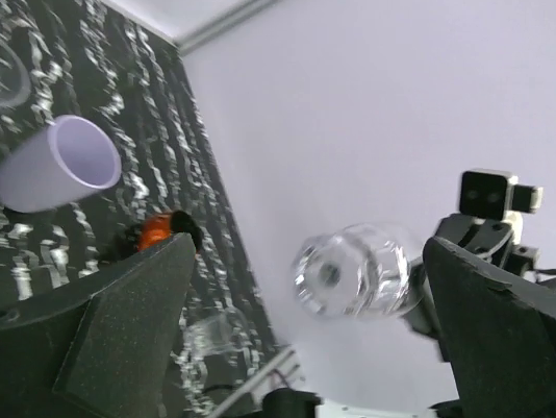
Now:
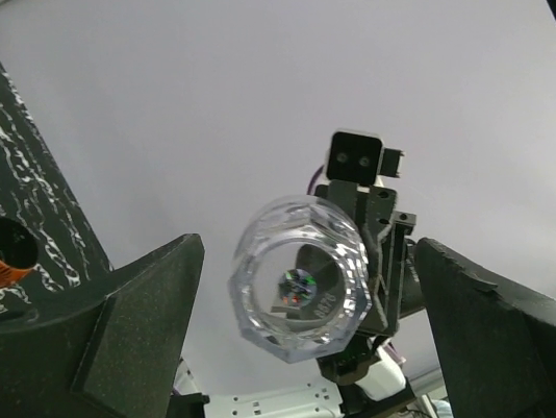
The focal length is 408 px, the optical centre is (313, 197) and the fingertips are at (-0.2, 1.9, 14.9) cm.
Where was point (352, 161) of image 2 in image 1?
[481, 197]
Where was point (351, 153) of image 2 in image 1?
[480, 190]
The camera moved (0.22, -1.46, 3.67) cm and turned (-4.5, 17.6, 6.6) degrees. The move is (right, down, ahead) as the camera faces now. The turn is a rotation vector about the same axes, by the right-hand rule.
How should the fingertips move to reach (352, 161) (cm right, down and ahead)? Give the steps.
In image 1: (481, 197)
Lens distortion: small
Corrected for the turn = (481, 197) rotated by (4.5, -17.6, -6.6) degrees = (345, 155)
Shift in x = 345 - 352 = -7 px, too small to triangulate
Depth by eye ≈ 32.6 cm
Right of the camera = (x - centre x) × depth / focal length = (352 - 313) × 32.6 / 408 = 3.1 cm
Down from the camera = (y - centre y) × depth / focal length = (161 - 197) × 32.6 / 408 = -2.9 cm
From the fingertips = (right, down, depth) - fingertips = (3.1, -2.9, 32.6) - (-0.2, 1.9, 14.9) = (3.3, -4.8, 17.7) cm
Between the fingers? no
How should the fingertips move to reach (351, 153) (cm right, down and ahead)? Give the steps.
In image 1: (480, 190)
Lens distortion: small
Corrected for the turn = (480, 190) rotated by (4.5, -17.6, -6.6) degrees = (343, 148)
Shift in x = 343 - 351 = -8 px, too small to triangulate
Depth by eye ≈ 32.5 cm
Right of the camera = (x - centre x) × depth / focal length = (351 - 313) × 32.5 / 408 = 3.0 cm
Down from the camera = (y - centre y) × depth / focal length = (153 - 197) × 32.5 / 408 = -3.5 cm
From the fingertips = (right, down, depth) - fingertips = (3.0, -3.5, 32.5) - (-0.2, 1.9, 14.9) = (3.2, -5.4, 17.6) cm
Between the fingers? no
